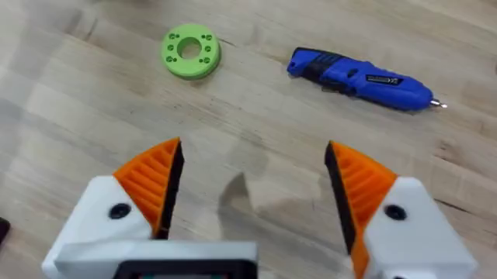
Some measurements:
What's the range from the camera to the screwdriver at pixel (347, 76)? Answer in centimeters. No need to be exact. 40 cm
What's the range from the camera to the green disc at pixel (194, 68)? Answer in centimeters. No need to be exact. 43 cm
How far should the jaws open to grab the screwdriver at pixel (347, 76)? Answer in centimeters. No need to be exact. 5 cm
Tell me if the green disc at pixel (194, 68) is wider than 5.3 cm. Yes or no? yes
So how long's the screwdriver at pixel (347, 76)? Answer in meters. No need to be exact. 0.23 m
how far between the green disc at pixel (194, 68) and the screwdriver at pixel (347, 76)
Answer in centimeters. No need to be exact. 22 cm
